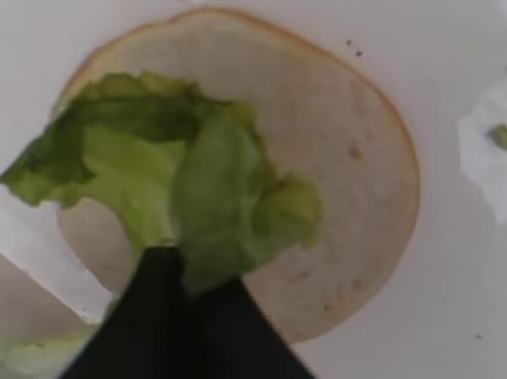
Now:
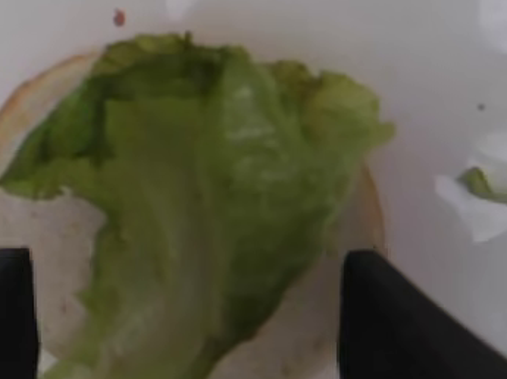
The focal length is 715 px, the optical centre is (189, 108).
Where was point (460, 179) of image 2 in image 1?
[488, 134]
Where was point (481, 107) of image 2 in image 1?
[503, 69]
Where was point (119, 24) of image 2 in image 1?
out of view
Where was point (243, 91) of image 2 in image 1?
moved
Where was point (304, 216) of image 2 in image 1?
moved
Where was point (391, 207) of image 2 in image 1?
[421, 161]
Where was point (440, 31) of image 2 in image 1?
[466, 0]
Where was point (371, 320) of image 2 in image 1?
on the gripper
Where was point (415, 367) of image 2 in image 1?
on the gripper
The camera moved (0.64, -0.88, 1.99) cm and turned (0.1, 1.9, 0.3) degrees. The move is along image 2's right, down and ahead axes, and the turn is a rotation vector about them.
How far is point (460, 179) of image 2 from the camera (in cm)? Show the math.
In image 1: (488, 134)
Lens distortion: small
Without the rotation = (488, 134) rotated by (-0.1, -1.9, -0.3) degrees = (461, 133)
Shift in y = 133 - 179 = -46 px
Pixels from centre = 133 - 108 = 25 px
Depth = (focal length · move down - pixels from centre · move ahead) / shift = (715 · (-0.88) - 25 · 1.99) / (-46) = (-629.2 - 49.75) / (-46) = -678.95 / (-46) = 14.8 cm
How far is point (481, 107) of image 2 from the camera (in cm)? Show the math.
In image 1: (503, 69)
Lens distortion: small
Without the rotation = (503, 69) rotated by (-0.1, -1.9, -0.3) degrees = (475, 69)
Shift in y = 69 - 107 = -38 px
Pixels from centre = 69 - 108 = -39 px
Depth = (focal length · move down - pixels from centre · move ahead) / shift = (715 · (-0.88) - (-39) · 1.99) / (-38) = (-629.2 - (-77.61)) / (-38) = -551.59 / (-38) = 14.5 cm
